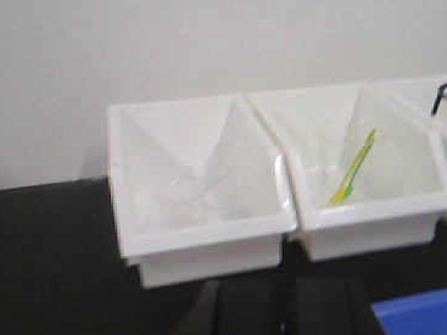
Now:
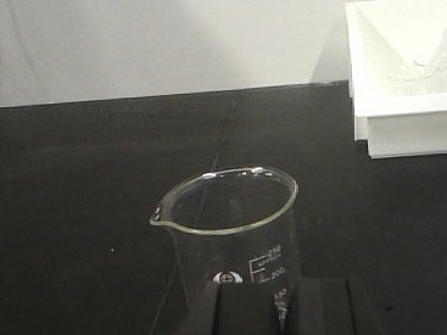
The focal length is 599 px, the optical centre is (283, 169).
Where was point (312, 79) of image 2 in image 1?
[82, 176]
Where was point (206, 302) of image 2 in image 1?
on the gripper
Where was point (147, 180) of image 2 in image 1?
out of view
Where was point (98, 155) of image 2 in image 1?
out of view
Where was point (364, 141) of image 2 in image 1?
[138, 264]
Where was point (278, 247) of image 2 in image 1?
out of view
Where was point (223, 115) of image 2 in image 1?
out of view
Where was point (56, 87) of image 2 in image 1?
out of view
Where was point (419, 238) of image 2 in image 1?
out of view
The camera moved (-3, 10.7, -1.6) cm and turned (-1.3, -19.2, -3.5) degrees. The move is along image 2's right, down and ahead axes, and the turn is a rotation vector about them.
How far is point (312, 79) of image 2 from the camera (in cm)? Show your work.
Same point in image 1: (82, 176)
Lens distortion: small
With the camera's turn undone = (82, 176) rotated by (1.3, 19.2, 3.5) degrees = (290, 157)
Shift in y = 157 - 79 = 78 px
Pixels from centre = 157 - 169 = -12 px
Depth = (focal length * move down - pixels from centre * move ahead) / shift = (599 * 10.7 - (-12) * (-1.6)) / 78 = (6409.3 - 19.2) / 78 = 6390.1 / 78 = 81.9 cm
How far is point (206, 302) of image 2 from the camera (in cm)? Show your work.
Same point in image 1: it moves with the camera, so can't triangulate
Depth: about 10.3 cm
